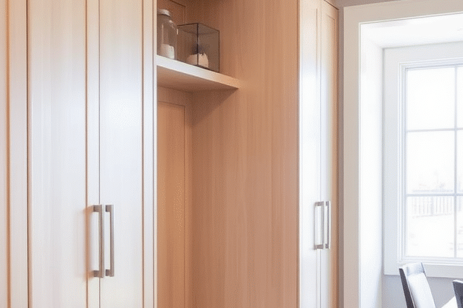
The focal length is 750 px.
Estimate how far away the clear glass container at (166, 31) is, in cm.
326.2
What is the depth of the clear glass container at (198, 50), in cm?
361.9
